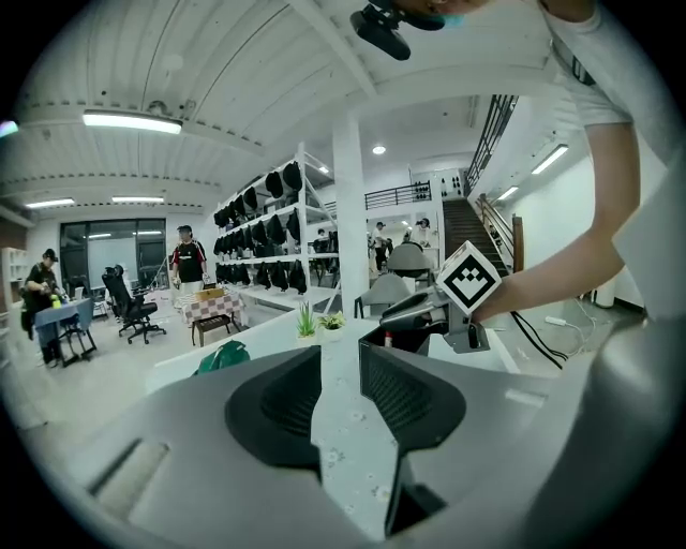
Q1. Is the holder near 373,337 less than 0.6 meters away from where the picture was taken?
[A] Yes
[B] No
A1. A

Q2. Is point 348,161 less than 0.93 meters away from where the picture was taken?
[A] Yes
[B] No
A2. B

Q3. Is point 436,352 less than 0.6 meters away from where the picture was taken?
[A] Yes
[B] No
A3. A

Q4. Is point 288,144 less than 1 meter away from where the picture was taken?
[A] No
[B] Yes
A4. A

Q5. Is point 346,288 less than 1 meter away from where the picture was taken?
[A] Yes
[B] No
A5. B

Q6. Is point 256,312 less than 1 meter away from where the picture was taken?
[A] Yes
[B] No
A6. B

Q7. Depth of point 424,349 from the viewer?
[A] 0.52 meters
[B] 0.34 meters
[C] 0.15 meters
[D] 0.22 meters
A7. D

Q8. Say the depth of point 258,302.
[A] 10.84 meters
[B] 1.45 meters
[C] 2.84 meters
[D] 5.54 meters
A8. C

